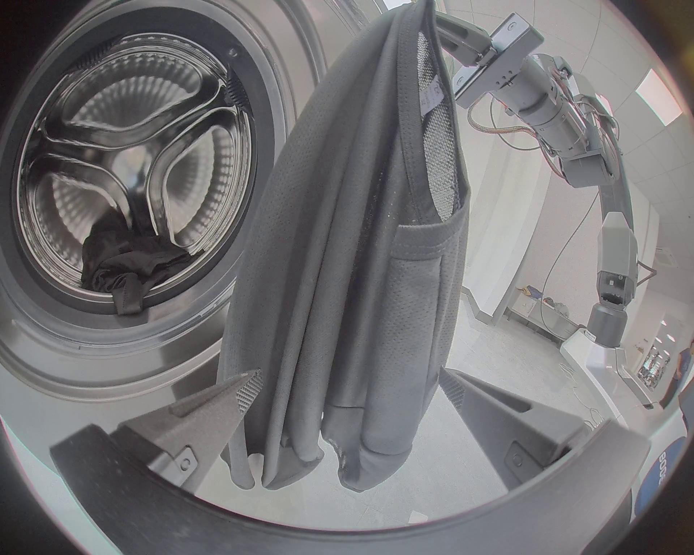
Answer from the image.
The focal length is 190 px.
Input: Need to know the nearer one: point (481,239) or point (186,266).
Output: Point (186,266).
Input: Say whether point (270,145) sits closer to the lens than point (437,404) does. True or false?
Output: True.
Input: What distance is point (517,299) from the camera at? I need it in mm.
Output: Approx. 1777 millimeters.
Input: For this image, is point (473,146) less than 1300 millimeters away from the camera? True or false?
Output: False.
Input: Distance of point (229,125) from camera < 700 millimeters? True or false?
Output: True.
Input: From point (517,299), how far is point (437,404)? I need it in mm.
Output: Approx. 2149 millimeters.
